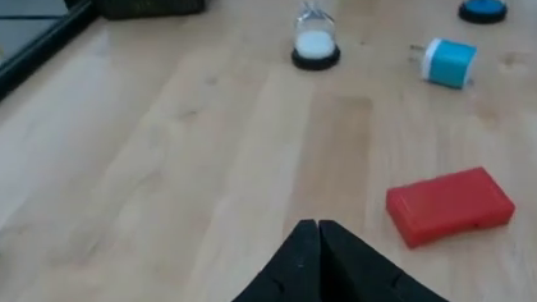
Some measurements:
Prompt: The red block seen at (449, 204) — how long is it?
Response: 64mm

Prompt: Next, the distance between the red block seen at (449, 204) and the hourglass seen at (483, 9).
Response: 271mm

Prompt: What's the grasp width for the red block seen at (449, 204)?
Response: 35mm

